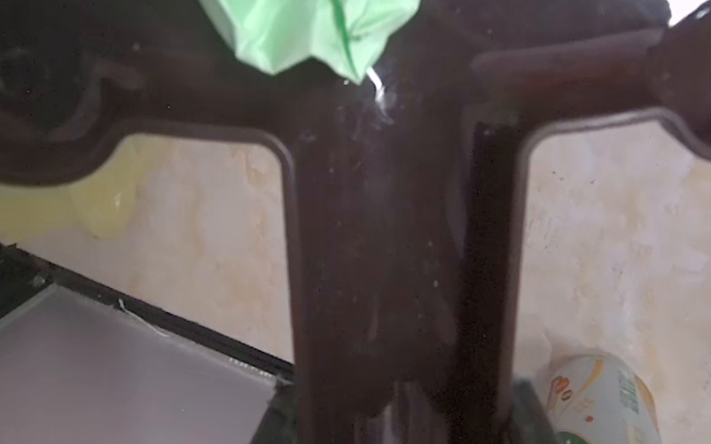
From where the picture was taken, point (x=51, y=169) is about 3.0 in away.
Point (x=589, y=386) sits 14.4 in from the camera.
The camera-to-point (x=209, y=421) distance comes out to 20.2 in.
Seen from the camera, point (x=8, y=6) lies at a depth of 2.8 in.
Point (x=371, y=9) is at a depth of 2.5 in.
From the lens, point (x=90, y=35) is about 2.9 in away.
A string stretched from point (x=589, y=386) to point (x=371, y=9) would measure 13.8 in.
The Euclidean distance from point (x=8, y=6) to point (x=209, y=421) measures 18.8 in.
